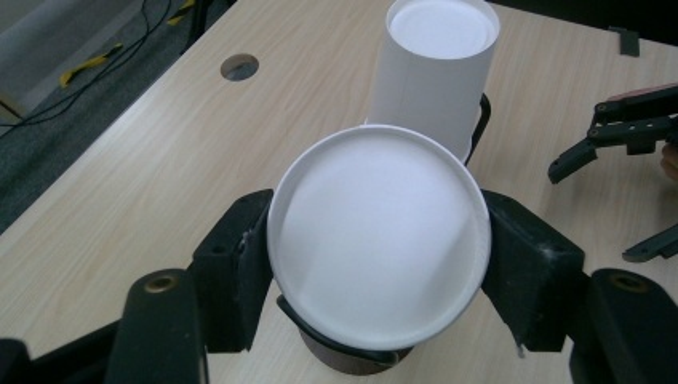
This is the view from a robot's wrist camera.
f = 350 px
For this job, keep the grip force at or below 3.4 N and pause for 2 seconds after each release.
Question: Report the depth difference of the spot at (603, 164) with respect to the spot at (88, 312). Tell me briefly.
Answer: Around 1.8 in, I think.

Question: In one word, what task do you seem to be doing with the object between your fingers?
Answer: Grasping

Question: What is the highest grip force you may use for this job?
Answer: 3.4 N

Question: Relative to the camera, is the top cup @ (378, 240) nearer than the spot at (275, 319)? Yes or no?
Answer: Yes.

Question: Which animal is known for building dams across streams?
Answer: The beaver

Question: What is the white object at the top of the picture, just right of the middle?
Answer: A white cup

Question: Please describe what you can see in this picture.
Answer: Two black gripper fingers are around a round white cup above a light wooden table, with another white cup behind it and part of another black gripper on the right.

